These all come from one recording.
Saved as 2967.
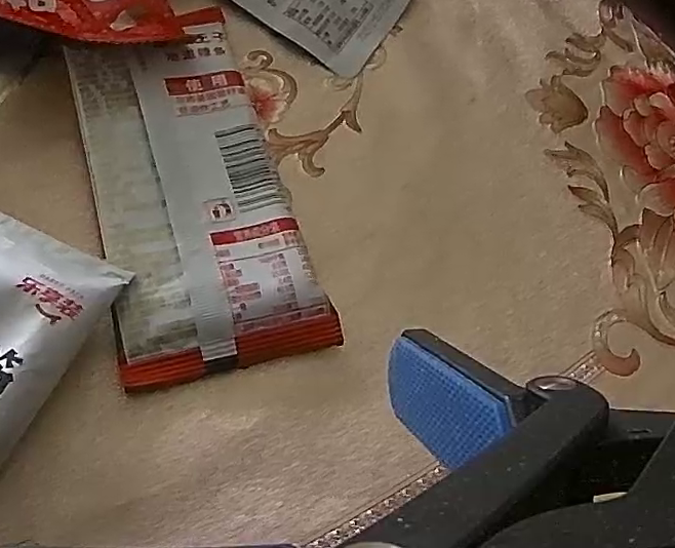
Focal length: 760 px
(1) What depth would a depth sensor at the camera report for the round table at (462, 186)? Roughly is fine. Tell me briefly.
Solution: Looks like 25 centimeters.
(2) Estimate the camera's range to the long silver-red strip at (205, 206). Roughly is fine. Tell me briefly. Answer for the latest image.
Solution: The camera is 22 centimeters from the long silver-red strip at (205, 206).
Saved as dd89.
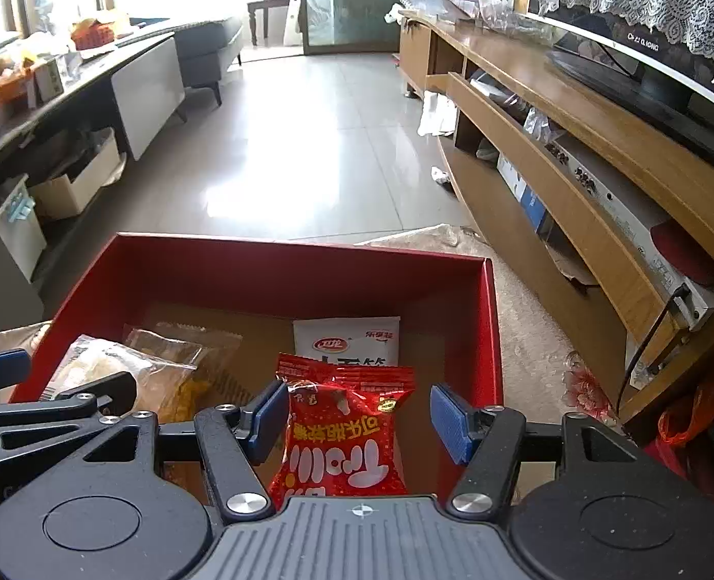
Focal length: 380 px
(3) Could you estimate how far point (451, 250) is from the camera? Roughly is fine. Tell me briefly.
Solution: It's about 32 centimeters away.
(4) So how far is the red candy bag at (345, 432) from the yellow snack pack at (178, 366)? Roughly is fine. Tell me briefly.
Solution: The distance is about 11 centimeters.
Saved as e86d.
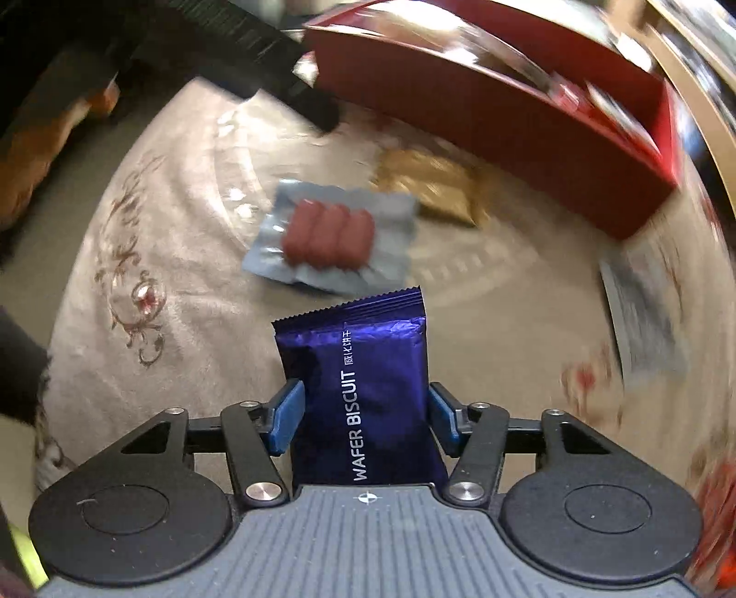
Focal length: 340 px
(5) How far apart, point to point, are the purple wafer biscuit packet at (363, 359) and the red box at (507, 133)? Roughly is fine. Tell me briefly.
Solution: 16 centimeters or so.
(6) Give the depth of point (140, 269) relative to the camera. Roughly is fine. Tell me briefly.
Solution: Depth: 20 centimeters.
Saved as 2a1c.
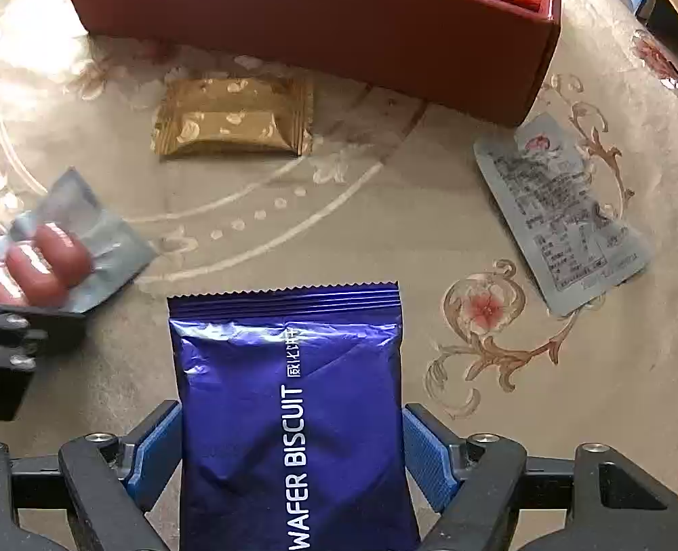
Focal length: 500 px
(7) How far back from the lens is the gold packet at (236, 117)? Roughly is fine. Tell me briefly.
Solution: It's about 23 centimeters away.
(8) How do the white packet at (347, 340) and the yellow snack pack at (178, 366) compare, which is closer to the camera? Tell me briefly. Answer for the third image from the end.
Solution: The nearer one is the yellow snack pack.
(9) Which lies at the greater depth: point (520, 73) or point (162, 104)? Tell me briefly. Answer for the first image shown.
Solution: The farther one is point (520, 73).
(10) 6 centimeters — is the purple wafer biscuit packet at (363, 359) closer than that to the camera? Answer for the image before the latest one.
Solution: Nope
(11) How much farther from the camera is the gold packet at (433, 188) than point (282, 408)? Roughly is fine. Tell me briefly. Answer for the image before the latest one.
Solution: The gold packet at (433, 188) sits 9 centimeters further back.
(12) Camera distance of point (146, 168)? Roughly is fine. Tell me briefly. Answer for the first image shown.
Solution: Point (146, 168) sits about 22 centimeters away.
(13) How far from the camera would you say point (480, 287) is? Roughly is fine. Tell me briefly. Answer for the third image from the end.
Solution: Depth: 22 centimeters.
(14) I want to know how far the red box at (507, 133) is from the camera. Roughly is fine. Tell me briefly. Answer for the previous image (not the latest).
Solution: Roughly 18 centimeters.
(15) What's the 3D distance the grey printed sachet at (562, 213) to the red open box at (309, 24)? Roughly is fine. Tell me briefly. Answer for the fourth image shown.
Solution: About 15 centimeters apart.
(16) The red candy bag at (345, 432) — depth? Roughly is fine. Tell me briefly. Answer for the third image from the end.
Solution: Close to 18 centimeters.
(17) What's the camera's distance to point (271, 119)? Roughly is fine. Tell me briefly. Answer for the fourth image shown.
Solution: About 23 centimeters from the camera.
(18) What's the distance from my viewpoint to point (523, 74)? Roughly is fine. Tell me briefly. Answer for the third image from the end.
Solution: 44 centimeters.
